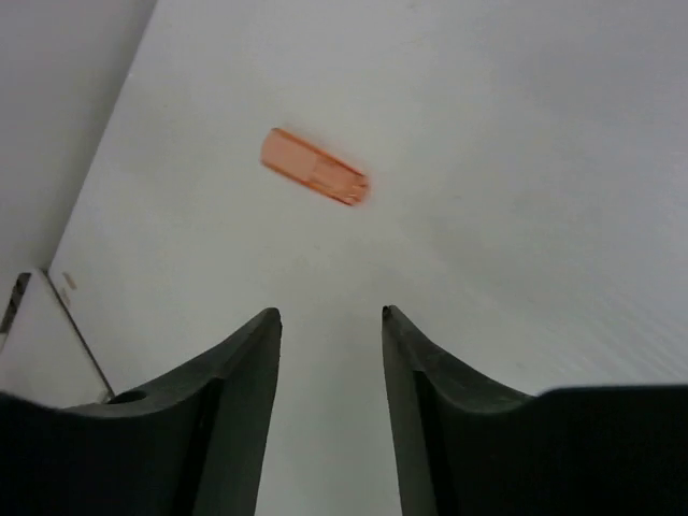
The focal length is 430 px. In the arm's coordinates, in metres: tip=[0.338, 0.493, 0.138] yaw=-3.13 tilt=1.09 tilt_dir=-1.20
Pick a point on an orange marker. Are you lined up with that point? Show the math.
Orange marker: at (287, 155)
Going straight down, the gripper lands at: (436, 311)
Offset right in the image ≈ -0.089 m
Offset up in the image ≈ 0.100 m
Image right, in the arm's axes = (cos(yaw), sin(yaw)) = (cos(-3.13), sin(-3.13)) = (-1.000, -0.012)
Image up, in the arm's axes = (-sin(yaw), cos(yaw)) = (0.012, -1.000)
Move = offset right × image right + offset up × image up = -0.089 × (-1.000, -0.012) + 0.100 × (0.012, -1.000) = (0.090, -0.099) m
Goal = tip + move = (0.338, 0.493) + (0.090, -0.099) = (0.428, 0.394) m
Distance to move = √(0.090² + (-0.099)²) = 0.134 m
Lined up (within 0.02 m)? 0.134 ≥ 0.02, so no
